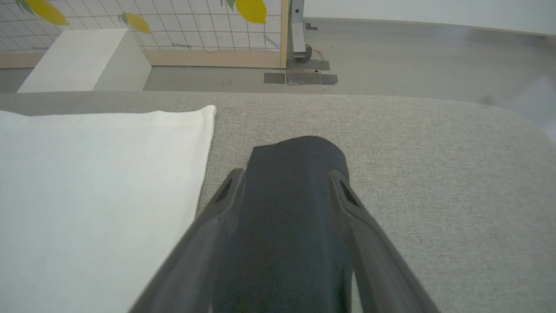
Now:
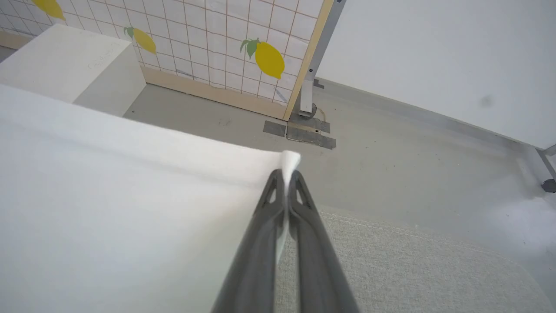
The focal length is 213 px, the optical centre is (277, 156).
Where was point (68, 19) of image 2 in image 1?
[71, 23]
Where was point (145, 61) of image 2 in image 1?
[144, 44]
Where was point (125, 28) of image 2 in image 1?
[119, 16]
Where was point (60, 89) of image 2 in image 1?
[81, 80]
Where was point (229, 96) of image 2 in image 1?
[225, 57]
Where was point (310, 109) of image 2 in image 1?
[304, 49]
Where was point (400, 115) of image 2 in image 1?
[404, 37]
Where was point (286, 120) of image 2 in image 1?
[284, 67]
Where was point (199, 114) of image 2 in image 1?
[203, 82]
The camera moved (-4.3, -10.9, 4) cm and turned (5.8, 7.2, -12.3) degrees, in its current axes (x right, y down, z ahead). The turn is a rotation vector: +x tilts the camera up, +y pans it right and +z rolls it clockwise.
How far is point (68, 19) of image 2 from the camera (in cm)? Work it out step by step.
Same point in image 1: (71, 23)
Lens distortion: too large to triangulate
Depth by eye ≈ 53.4 cm
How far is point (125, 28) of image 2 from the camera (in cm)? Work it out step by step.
Same point in image 1: (119, 16)
Lens distortion: too large to triangulate
Depth by eye ≈ 54.0 cm
